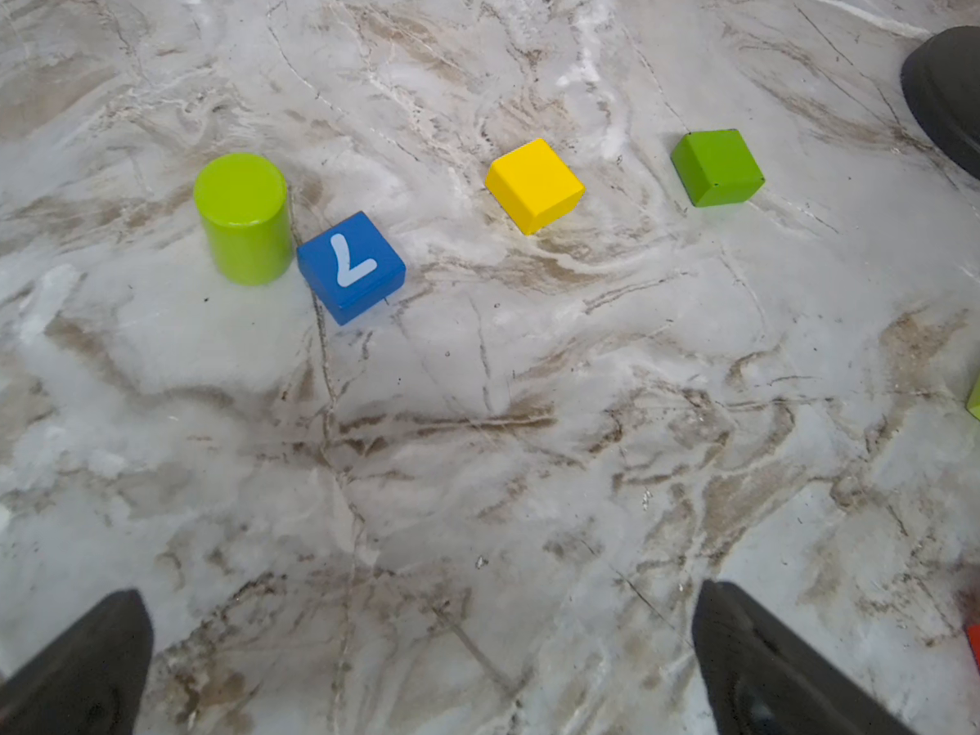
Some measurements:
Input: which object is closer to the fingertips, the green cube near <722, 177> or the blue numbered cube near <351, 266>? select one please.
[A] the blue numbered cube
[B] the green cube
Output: A
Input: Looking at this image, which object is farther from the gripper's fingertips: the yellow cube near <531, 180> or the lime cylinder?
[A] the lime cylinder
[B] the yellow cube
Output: B
